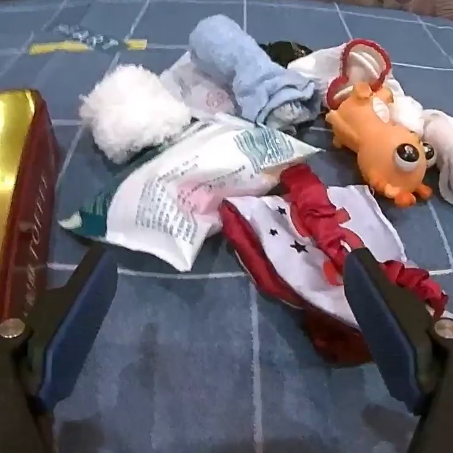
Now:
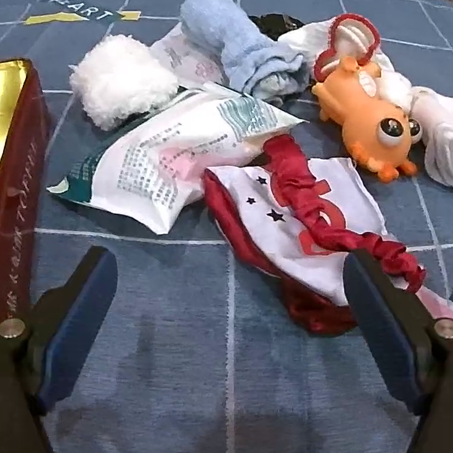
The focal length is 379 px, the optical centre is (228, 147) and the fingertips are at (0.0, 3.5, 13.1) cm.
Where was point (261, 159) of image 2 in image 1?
[278, 189]
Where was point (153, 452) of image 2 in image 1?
out of view
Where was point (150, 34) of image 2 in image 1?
[157, 63]
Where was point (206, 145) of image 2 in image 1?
[224, 177]
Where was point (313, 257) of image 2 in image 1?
[338, 288]
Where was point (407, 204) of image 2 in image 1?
[424, 228]
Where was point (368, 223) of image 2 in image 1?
[389, 250]
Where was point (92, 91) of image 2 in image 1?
[103, 123]
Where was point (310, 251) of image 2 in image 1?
[335, 282]
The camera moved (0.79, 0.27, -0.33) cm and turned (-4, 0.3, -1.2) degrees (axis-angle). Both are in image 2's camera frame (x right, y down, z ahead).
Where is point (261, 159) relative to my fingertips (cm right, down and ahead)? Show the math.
Same point in image 1: (278, 189)
Lens distortion: too large to triangulate
Depth ≈ 21.6 cm
Right of the camera = (x - centre x) × depth / focal length = (261 - 228) × 21.6 / 379 = 1.9 cm
Down from the camera = (y - centre y) × depth / focal length = (159 - 147) × 21.6 / 379 = 0.7 cm
Offset = (right, down, depth) - fingertips = (1.9, 0.7, 21.6) - (0.0, 3.5, 13.1) = (1.9, -2.8, 8.5) cm
Would the fingertips close on that exact spot? no
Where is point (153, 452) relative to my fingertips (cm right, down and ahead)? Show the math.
Same point in image 1: out of view, so can't triangulate
Depth ≈ 11.6 cm
Right of the camera ≈ -3.1 cm
Down from the camera ≈ 12.5 cm
Offset = (right, down, depth) - fingertips = (-3.1, 12.5, 11.6) - (0.0, 3.5, 13.1) = (-3.1, 9.0, -1.5) cm
Would the fingertips close on that exact spot? no
